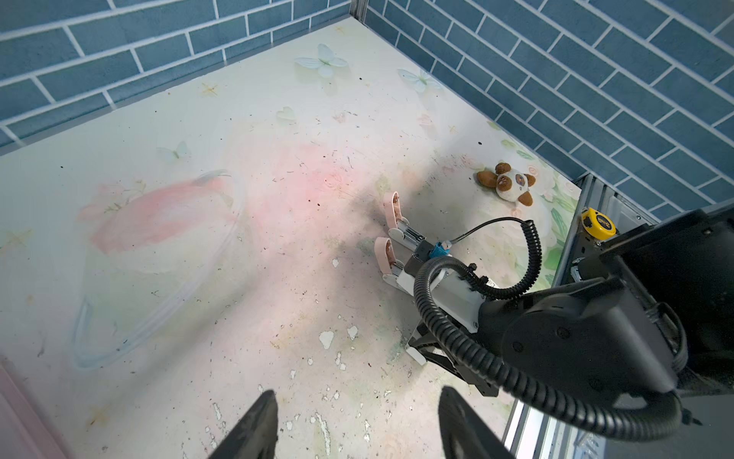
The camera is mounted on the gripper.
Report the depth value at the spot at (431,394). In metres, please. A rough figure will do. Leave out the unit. 0.33
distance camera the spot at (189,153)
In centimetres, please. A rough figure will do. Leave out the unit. 39
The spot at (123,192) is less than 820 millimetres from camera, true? Yes
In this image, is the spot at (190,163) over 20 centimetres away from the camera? Yes
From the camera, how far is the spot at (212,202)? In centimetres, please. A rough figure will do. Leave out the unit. 37
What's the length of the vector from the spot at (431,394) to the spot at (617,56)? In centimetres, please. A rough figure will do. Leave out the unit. 67
